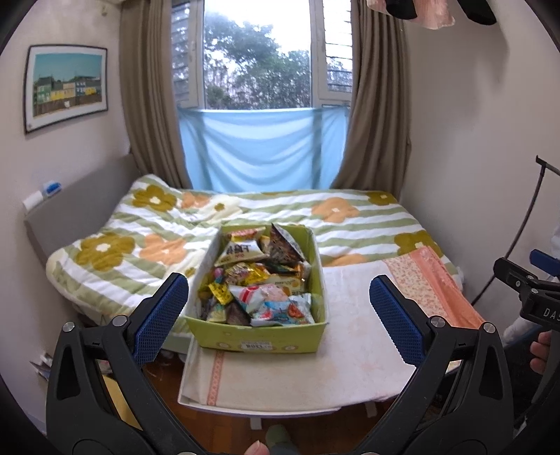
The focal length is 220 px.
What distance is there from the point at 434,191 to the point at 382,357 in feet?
3.60

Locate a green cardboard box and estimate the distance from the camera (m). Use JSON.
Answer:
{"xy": [256, 338], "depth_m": 0.321}

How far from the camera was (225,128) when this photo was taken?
1.43 meters

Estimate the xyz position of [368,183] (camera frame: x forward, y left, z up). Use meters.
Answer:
(1.516, -0.670, 0.248)

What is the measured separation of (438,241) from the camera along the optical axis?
100.6 cm

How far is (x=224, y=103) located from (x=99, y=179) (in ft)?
3.30

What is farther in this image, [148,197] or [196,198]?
[196,198]

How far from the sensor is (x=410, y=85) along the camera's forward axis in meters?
1.06

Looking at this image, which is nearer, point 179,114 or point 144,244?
point 144,244

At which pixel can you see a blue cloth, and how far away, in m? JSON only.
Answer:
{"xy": [259, 151], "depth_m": 1.520}

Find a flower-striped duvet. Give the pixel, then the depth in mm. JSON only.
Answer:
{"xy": [350, 224], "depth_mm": 1128}

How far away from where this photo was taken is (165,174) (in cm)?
138.4

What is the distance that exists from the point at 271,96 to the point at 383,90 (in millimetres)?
787

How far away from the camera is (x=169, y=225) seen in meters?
1.08

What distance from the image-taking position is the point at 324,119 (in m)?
1.44

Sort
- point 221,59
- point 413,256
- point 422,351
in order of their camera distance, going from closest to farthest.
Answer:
point 422,351 < point 413,256 < point 221,59

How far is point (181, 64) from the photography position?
1.21m

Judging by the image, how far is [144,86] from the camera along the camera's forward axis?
1095mm

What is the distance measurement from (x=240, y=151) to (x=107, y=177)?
96.4 cm

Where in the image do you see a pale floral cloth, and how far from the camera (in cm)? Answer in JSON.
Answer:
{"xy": [350, 315], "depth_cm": 44.0}

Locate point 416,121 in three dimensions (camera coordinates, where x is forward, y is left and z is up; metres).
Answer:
(1.113, -0.900, 0.623)
